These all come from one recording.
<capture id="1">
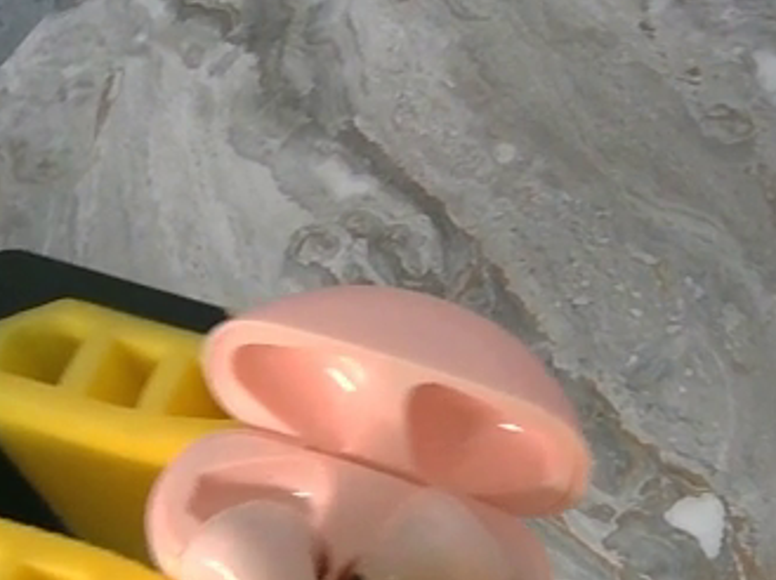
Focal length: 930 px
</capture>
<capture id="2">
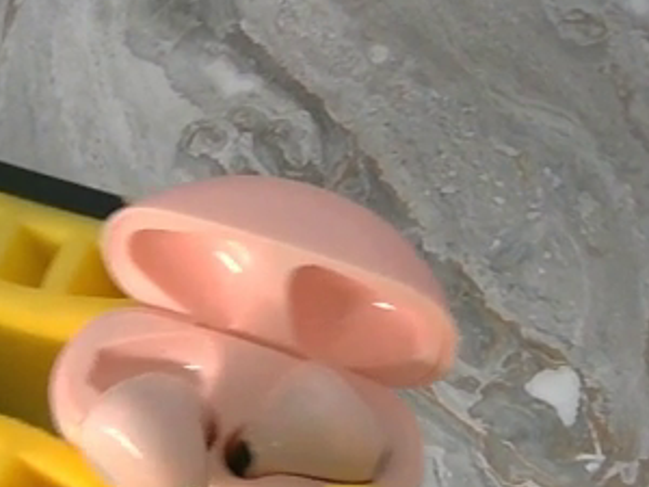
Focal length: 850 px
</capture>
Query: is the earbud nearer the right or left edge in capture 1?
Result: Left.
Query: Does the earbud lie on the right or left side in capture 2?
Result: Left.
